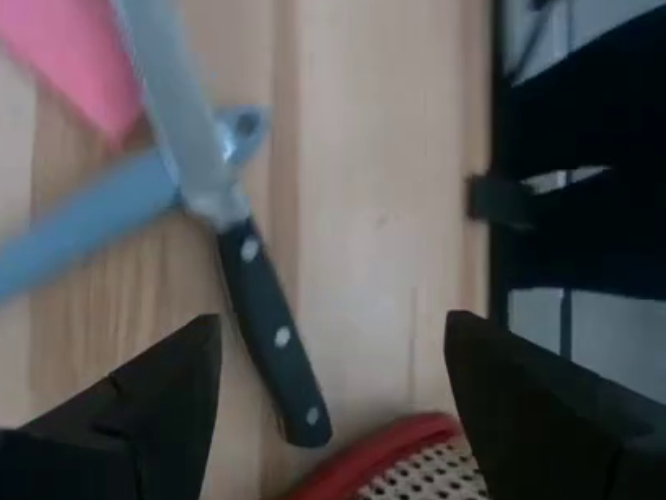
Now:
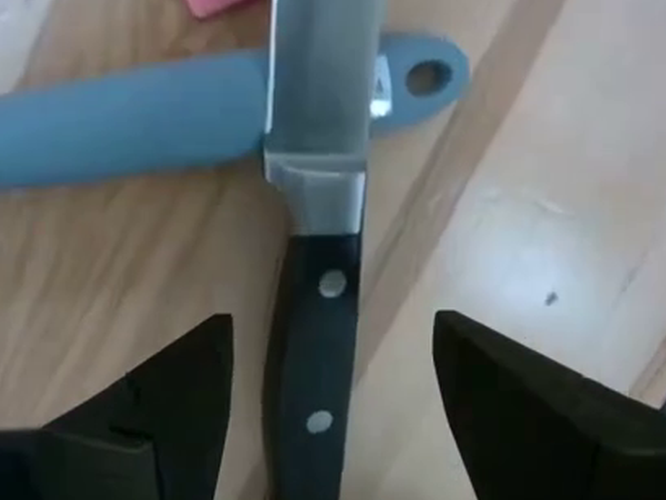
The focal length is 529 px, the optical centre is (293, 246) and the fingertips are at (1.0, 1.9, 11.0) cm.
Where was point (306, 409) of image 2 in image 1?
[275, 328]
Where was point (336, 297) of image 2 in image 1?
[258, 253]
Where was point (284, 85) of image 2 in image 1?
[177, 155]
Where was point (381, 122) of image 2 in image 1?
[234, 159]
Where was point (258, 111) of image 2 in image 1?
[165, 178]
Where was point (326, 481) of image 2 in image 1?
[304, 377]
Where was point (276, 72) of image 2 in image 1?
[171, 150]
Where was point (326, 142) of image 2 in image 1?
[213, 174]
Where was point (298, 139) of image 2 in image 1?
[198, 177]
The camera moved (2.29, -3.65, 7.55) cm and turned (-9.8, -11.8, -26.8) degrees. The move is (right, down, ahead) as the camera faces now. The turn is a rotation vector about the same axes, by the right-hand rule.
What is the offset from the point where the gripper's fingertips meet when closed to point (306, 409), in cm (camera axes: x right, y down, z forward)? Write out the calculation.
Same point in image 1: (275, 328)
Lens distortion: small
Without the rotation = (275, 328) rotated by (9.8, 11.8, 26.8) degrees = (366, 248)
Shift in y = 248 − 409 = -161 px
Pixels from centre = 248 − 246 = 2 px
Depth = (focal length × move down − pixels from centre × move ahead) / shift = (529 × (-3.65) − 2 × 7.55) / (-161) = (-1930.85 − 15.1) / (-161) = -1945.95 / (-161) = 12.1 cm
Right of the camera = (x − centre x) × depth / focal length = (306 − 293) × 12.1 / 529 = 0.3 cm
Down from the camera = (y − centre y) × depth / focal length = (409 − 246) × 12.1 / 529 = 3.7 cm
Offset = (right, down, depth) − fingertips = (0.3, 3.7, 12.1) − (1.0, 1.9, 11.0) = (-0.7, 1.8, 1.1) cm
Between the fingers? no
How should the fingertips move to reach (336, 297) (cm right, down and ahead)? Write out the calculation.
Same point in image 1: (258, 253)
Lens distortion: small
Without the rotation = (258, 253) rotated by (9.8, 11.8, 26.8) degrees = (386, 173)
Shift in y = 173 − 297 = -124 px
Pixels from centre = 173 − 246 = -73 px
Depth = (focal length × move down − pixels from centre × move ahead) / shift = (529 × (-3.65) − (-73) × 7.55) / (-124) = (-1930.85 − (-551.15)) / (-124) = -1379.7 / (-124) = 11.1 cm
Right of the camera = (x − centre x) × depth / focal length = (336 − 293) × 11.1 / 529 = 0.9 cm
Down from the camera = (y − centre y) × depth / focal length = (297 − 246) × 11.1 / 529 = 1.1 cm
Offset = (right, down, depth) − fingertips = (0.9, 1.1, 11.1) − (1.0, 1.9, 11.0) = (-0.1, -0.8, 0.1) cm
Between the fingers? yes
